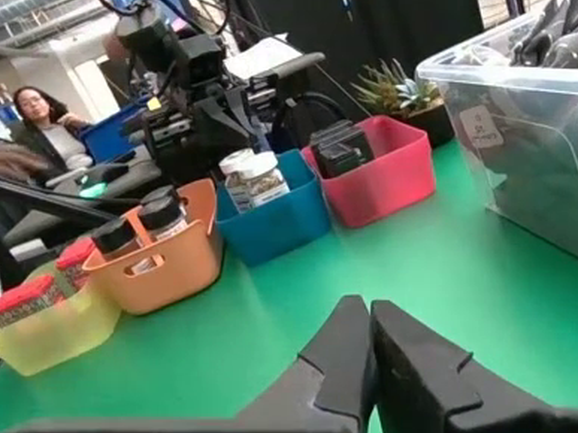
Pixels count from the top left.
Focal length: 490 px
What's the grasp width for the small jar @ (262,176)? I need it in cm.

4.0 cm

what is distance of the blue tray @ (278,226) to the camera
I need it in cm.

55.5 cm

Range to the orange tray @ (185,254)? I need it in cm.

54.3 cm

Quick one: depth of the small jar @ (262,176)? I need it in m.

0.542 m

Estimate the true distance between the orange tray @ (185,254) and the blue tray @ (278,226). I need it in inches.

4.3 in

